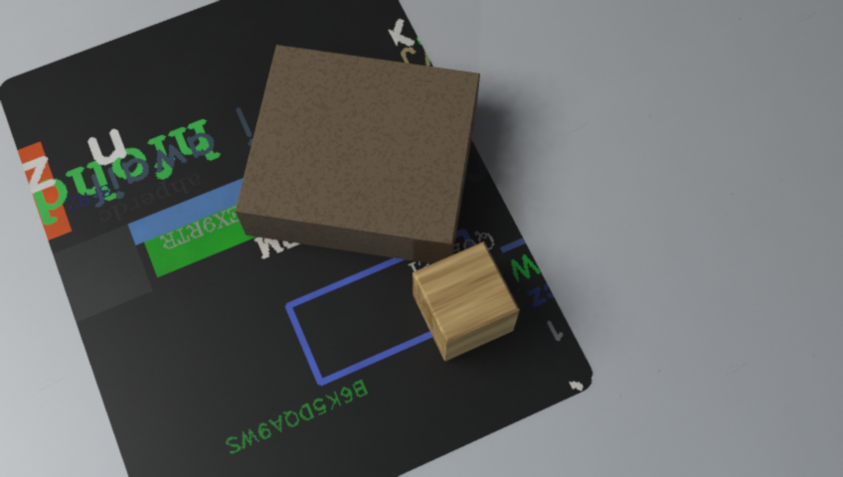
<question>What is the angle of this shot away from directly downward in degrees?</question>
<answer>21</answer>
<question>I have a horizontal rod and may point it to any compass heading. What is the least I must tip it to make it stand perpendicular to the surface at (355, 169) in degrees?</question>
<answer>90</answer>
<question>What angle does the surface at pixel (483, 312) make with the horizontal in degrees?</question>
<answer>0</answer>
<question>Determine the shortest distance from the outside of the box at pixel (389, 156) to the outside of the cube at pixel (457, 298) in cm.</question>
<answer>0.7</answer>
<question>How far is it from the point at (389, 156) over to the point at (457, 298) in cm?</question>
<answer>9.8</answer>
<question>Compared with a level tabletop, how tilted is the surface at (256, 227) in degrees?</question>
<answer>90</answer>
